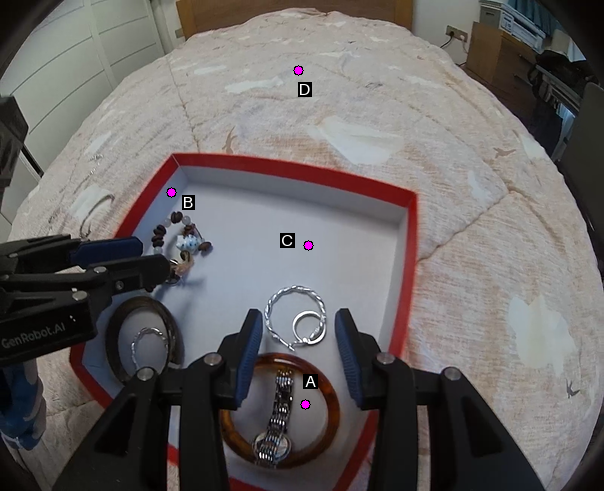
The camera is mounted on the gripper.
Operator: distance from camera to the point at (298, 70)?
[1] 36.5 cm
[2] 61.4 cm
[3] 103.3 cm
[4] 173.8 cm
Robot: [1]
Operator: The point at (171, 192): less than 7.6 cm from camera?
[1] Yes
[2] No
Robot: [2]
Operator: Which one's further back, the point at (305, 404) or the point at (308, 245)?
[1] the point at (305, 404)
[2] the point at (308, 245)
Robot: [2]
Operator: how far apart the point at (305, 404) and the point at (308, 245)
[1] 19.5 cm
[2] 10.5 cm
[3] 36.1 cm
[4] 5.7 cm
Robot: [2]
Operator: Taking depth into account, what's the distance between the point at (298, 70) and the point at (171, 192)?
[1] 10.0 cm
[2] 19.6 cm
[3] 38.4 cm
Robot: [3]
